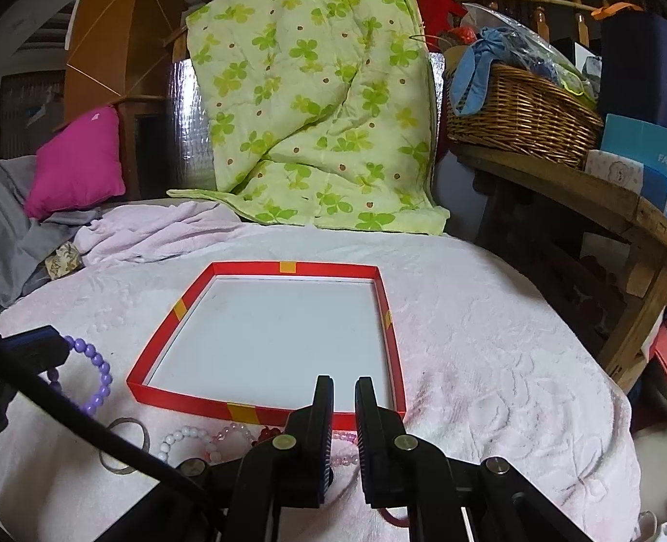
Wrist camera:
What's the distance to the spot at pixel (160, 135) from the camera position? 0.951 metres
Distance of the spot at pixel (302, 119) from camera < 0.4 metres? no
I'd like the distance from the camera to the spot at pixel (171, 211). 0.627 metres
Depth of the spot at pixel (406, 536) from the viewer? 0.144 metres
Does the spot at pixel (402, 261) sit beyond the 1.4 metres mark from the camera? no
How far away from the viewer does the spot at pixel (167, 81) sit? 0.861 metres
